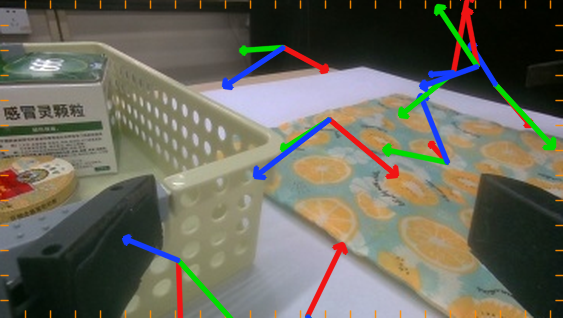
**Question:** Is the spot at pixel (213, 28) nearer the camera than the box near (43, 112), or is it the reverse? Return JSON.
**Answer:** {"answer": "box near (43, 112)"}

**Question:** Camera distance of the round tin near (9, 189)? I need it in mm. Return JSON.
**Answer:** {"answer_mm": 202}

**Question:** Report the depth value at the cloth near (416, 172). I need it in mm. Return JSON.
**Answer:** {"answer_mm": 304}

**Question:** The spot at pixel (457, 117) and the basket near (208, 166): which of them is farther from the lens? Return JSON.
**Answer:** {"answer": "spot at pixel (457, 117)"}

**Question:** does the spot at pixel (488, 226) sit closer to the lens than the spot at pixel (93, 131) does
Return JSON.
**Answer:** {"answer": true}

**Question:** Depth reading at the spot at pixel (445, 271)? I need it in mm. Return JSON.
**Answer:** {"answer_mm": 198}

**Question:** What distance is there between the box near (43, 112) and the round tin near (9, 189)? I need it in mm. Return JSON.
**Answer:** {"answer_mm": 58}

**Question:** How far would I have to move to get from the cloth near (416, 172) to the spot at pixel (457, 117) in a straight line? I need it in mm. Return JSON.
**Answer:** {"answer_mm": 191}

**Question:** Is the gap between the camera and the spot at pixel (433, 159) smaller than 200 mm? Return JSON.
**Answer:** {"answer": false}

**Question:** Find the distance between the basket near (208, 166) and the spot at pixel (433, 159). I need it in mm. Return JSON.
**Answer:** {"answer_mm": 275}

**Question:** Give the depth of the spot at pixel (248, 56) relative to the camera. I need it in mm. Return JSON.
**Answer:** {"answer_mm": 1902}

